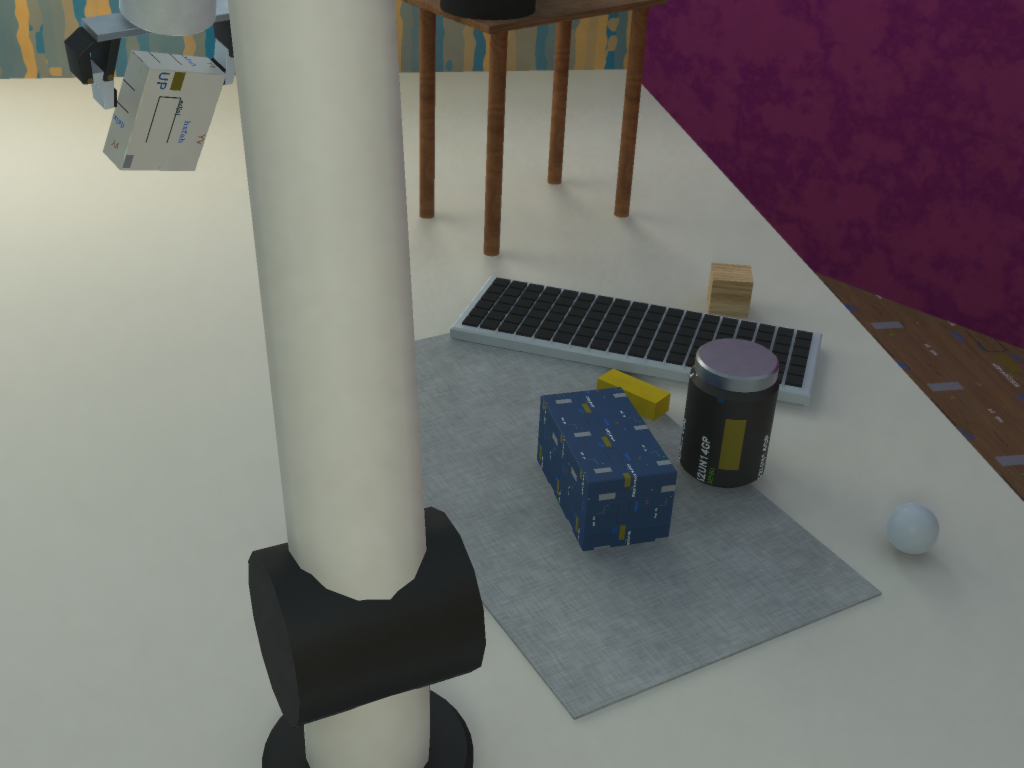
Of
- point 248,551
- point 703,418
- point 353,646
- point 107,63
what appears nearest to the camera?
point 353,646

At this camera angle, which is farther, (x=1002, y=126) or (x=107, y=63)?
(x=1002, y=126)

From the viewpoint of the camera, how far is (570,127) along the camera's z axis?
5.882 feet

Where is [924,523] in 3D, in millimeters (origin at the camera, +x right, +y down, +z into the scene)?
(318, 107, 924)

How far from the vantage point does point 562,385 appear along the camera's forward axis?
3.750 feet

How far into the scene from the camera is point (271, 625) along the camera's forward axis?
0.632 meters

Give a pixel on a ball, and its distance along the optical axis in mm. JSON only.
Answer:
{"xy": [912, 528], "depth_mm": 924}

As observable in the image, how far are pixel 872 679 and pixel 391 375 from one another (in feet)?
1.469

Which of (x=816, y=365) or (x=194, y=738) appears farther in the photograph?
(x=816, y=365)

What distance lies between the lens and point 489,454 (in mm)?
1038

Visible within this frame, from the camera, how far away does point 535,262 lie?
138.2 cm

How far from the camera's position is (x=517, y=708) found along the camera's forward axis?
2.593 feet

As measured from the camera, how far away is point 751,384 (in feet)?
3.131

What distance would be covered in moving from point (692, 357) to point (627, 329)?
79mm

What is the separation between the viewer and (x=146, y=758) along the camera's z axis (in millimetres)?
742

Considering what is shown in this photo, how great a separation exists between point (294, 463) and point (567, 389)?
1.875 feet

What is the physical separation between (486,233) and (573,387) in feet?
1.017

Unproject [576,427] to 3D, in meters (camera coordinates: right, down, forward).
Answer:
(0.052, 0.035, 0.960)
